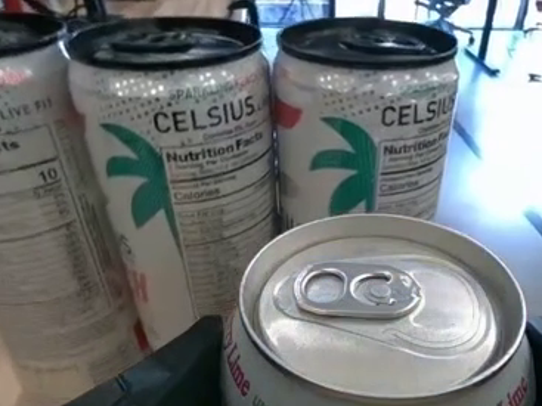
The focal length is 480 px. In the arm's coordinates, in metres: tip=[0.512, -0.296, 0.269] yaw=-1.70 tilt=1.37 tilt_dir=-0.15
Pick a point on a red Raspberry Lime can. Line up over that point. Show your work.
Red Raspberry Lime can: pixel (380, 315)
Spot straight below the gripper: (386, 344)
Offset right in the picture ≈ -0.004 m
Offset up in the picture ≈ -0.013 m, after correcting for the viewing angle (in raw pixels, the point is above the landing spot)
Picture right, in the arm's axes = (cos(yaw), sin(yaw)) = (cos(-1.70), sin(-1.70)) = (-0.129, -0.992)
Picture up, in the arm's axes = (-sin(yaw), cos(yaw)) = (0.992, -0.129)
Move = offset right × picture right + offset up × picture up = -0.004 × (-0.129, -0.992) + (-0.013) × (0.992, -0.129) = (-0.012, 0.006) m
Goal = tip + move = (0.512, -0.296) + (-0.012, 0.006) = (0.500, -0.290) m
Distance to move = √((-0.012)² + 0.006²) = 0.013 m
Lined up to begin with (within 0.02 m)? 0.013 < 0.02, so yes
